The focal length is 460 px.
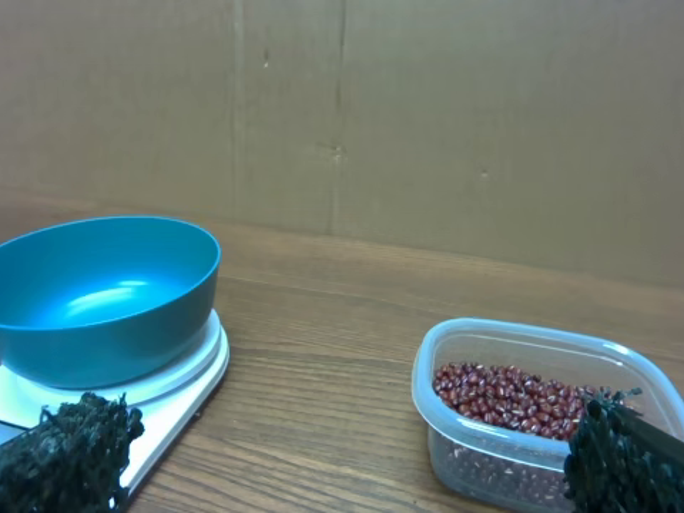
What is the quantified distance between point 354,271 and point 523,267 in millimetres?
222

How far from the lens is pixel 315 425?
1.105 ft

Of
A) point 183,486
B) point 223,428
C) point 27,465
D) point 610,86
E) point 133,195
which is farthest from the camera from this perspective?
point 133,195

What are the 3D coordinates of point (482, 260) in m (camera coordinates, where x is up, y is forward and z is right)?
(-0.005, 0.608, 0.186)

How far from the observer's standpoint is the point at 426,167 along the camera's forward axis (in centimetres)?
58.2

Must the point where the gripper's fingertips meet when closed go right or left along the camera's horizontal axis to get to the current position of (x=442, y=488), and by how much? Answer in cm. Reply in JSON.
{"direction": "right", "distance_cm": 6.2}

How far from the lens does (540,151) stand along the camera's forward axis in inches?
21.22

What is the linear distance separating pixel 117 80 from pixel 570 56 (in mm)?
582

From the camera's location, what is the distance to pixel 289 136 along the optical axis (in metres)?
0.612

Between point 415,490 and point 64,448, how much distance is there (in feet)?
0.858

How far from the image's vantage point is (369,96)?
0.565 m

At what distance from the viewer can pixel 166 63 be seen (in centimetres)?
61.7

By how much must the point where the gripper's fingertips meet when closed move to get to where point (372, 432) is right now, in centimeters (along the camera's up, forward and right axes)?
(-9.3, 23.8, 2.0)

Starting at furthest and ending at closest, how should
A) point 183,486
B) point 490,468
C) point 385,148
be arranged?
1. point 385,148
2. point 183,486
3. point 490,468

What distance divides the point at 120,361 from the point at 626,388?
0.332m

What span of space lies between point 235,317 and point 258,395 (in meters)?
0.115

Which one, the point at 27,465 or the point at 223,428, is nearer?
the point at 27,465

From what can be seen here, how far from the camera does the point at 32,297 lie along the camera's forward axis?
14.25 inches

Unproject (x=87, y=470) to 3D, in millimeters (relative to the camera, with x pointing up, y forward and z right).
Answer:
(-38, 83, -45)

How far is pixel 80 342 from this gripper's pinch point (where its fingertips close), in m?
0.232

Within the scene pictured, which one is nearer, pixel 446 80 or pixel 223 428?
pixel 223 428

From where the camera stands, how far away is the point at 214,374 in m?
0.352

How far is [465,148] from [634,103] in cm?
18.7

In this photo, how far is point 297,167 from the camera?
627mm

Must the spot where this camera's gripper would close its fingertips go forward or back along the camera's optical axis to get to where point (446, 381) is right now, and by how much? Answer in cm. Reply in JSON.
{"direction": "forward", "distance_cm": 22.7}

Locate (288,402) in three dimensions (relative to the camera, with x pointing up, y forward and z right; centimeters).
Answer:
(-11.2, 35.7, -4.1)
